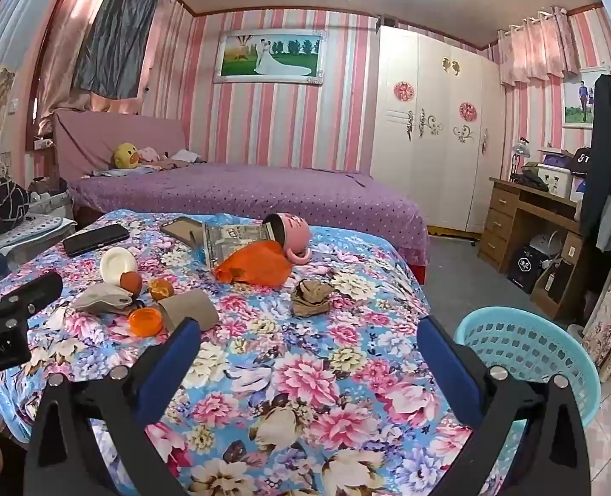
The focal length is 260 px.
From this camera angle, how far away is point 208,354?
0.754ft

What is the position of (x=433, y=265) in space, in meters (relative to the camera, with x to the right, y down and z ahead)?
(0.949, 0.136, 1.789)

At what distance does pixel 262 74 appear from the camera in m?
2.601

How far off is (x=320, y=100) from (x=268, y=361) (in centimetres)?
309.5

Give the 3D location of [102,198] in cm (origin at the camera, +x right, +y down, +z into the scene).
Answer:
(-115.3, -27.2, 114.0)

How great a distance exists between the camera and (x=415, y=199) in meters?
2.459

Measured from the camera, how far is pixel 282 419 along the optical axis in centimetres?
17.6

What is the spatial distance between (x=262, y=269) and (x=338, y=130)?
289.3 centimetres

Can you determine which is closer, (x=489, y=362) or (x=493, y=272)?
(x=489, y=362)

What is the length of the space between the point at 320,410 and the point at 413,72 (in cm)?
282.6

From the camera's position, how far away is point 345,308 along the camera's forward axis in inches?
13.02

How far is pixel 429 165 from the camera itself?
2.334 metres

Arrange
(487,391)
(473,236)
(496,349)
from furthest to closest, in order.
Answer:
(473,236) → (496,349) → (487,391)

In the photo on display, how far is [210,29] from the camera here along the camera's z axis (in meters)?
2.342

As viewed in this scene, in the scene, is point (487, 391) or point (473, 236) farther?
point (473, 236)

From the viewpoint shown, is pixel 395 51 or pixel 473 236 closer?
pixel 395 51

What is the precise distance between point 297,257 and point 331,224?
72.5cm

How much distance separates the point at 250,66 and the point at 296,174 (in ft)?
5.996

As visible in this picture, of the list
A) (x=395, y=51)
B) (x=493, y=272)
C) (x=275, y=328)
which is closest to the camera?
(x=275, y=328)

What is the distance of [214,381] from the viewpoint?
0.200 meters

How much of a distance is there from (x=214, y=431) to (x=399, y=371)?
0.175 m

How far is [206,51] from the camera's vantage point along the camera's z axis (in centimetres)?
246.7

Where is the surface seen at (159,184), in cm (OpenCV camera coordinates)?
(-78.1, -33.3, 121.8)
